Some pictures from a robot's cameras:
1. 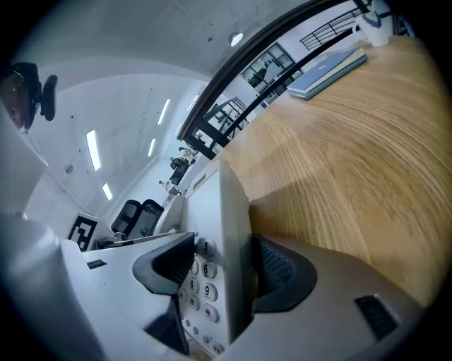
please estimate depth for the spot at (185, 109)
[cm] about 398 centimetres
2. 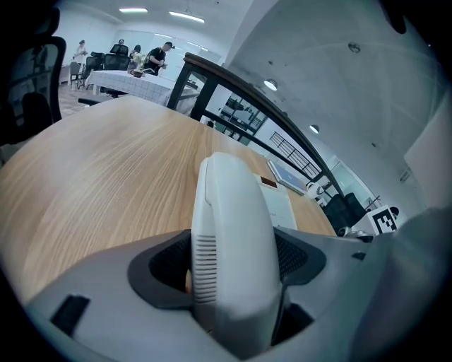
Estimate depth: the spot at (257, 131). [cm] about 631 centimetres
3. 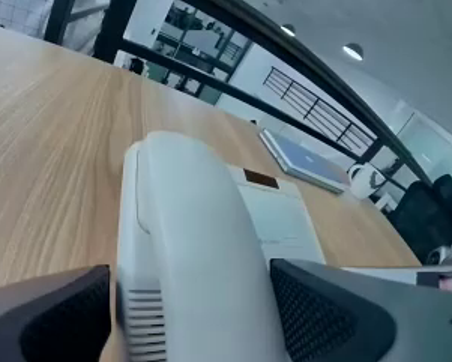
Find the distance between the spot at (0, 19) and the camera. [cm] about 52 centimetres
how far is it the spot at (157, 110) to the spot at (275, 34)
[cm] about 47 centimetres
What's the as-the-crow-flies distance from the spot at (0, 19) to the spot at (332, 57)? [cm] about 672 centimetres
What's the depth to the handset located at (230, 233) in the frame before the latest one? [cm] about 7 centimetres
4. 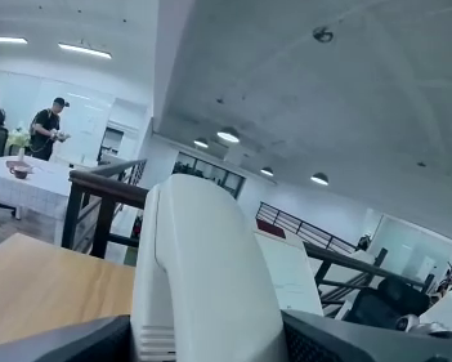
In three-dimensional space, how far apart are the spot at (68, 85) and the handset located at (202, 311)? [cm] about 553 centimetres
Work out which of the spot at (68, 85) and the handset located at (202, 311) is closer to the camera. the handset located at (202, 311)
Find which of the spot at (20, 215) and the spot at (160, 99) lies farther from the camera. the spot at (160, 99)
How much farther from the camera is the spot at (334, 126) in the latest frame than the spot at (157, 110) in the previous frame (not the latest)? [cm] 366 centimetres
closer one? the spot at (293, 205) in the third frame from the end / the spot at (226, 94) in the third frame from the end the spot at (293, 205) in the third frame from the end
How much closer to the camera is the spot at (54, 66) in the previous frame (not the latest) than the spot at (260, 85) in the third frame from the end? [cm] 394 centimetres
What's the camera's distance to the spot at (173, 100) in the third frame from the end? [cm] about 46 centimetres
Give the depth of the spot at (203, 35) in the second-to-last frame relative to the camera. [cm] about 556 centimetres
